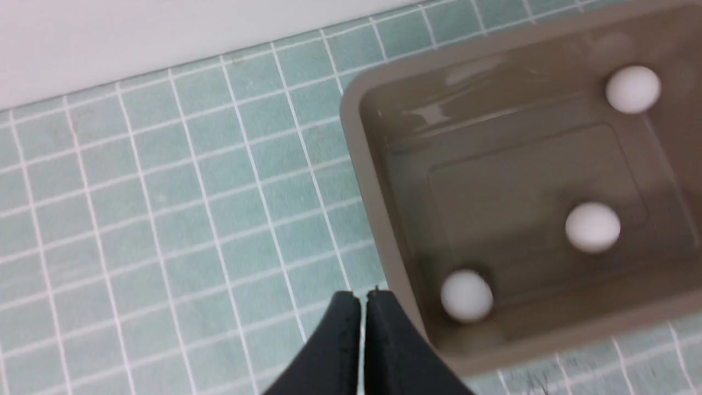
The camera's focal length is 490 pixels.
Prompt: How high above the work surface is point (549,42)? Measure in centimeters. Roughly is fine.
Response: Its height is 10cm.

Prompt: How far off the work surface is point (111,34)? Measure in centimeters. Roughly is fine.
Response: Its height is 7cm.

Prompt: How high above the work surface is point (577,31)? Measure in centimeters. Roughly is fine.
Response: It's 10cm up.

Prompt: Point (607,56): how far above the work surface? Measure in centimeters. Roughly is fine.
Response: It's 5cm up.

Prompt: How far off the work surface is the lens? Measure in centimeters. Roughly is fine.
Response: It's 42cm up.

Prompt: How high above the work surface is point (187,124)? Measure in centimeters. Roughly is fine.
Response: It's 0cm up.

